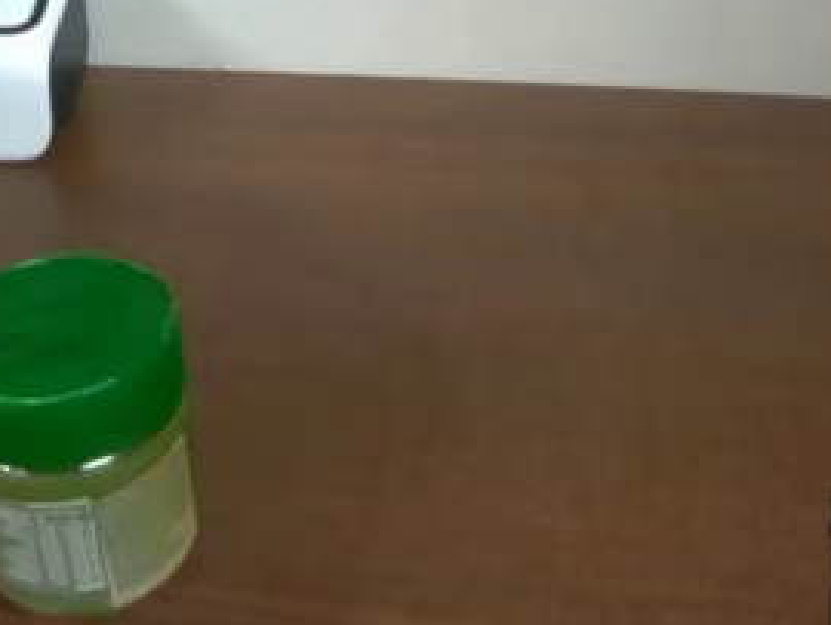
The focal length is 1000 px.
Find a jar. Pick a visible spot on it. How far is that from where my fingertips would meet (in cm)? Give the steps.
Where the fingertips would meet: at (318, 560), depth ≈ 9.5 cm
Jar: at (60, 361), depth ≈ 25.5 cm
Ahead = object depth − fingertip depth = 25.5 − 9.5 = 16.0 cm
Right of the fingertips ≈ -6.6 cm
Down from the fingertips ≈ 0.8 cm
Distance = √(ahead² + right² + down²) = √(16.0² + (-6.6)² + 0.8²) = 17.3 cm
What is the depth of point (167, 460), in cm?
27.5
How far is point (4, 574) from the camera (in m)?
0.280
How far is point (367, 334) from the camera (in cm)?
40.2
